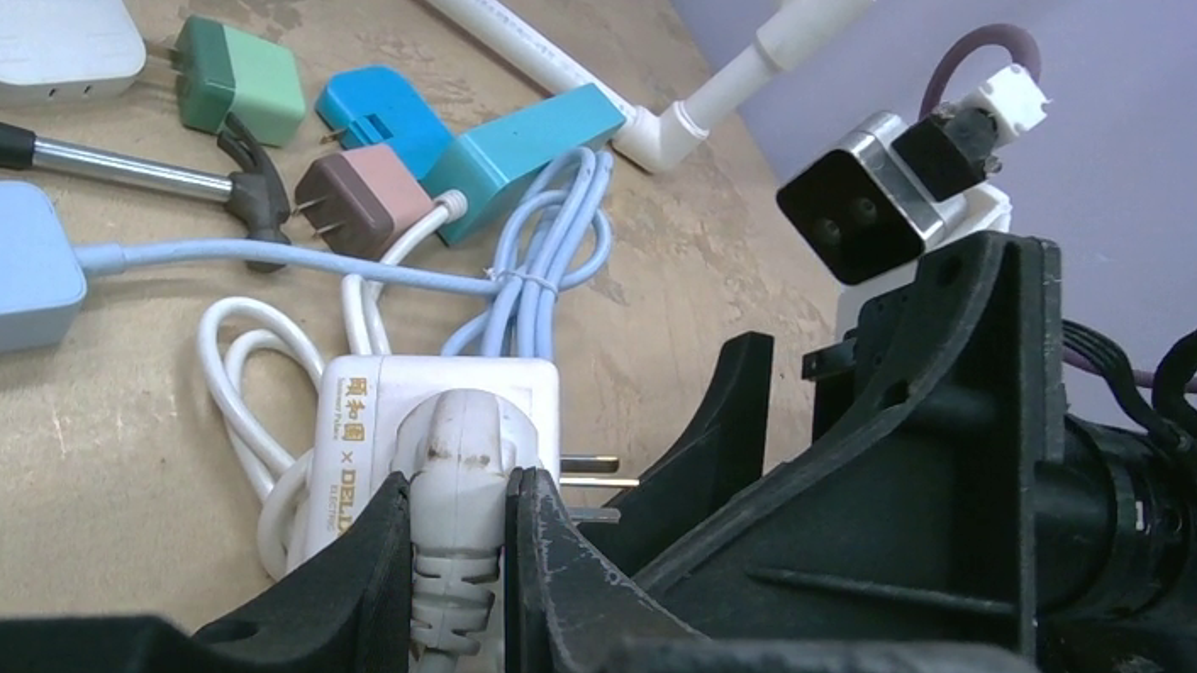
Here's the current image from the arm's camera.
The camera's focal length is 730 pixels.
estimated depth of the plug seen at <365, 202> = 29.4 cm.
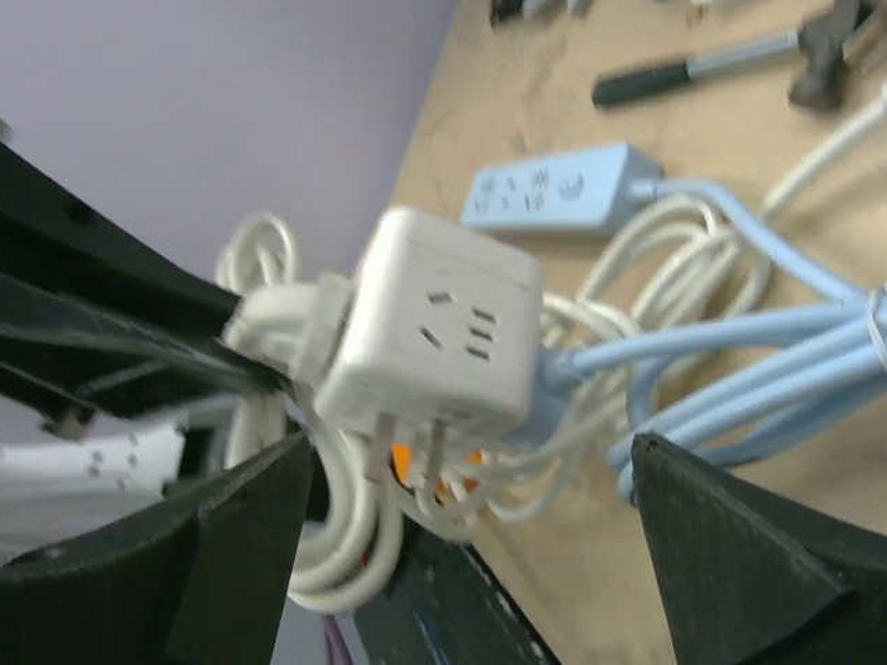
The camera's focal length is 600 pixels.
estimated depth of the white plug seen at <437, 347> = 16.6 cm.
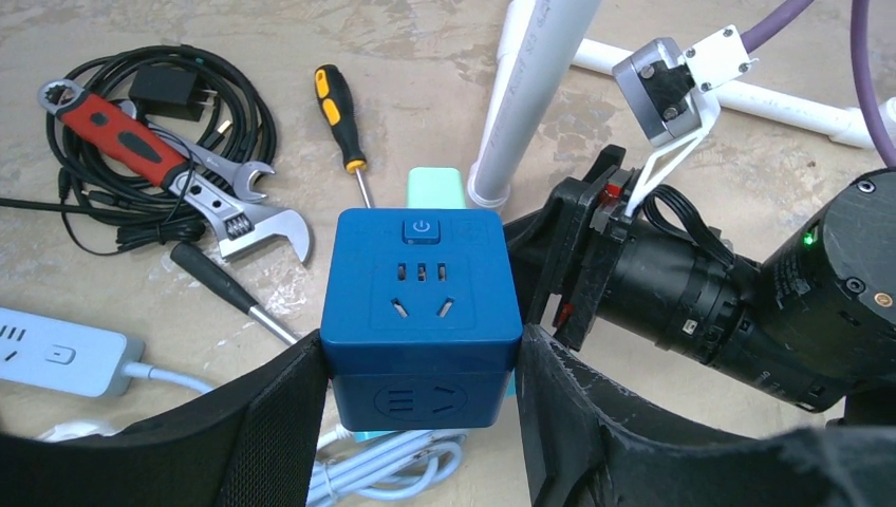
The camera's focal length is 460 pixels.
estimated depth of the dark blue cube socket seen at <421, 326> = 13.0 cm.
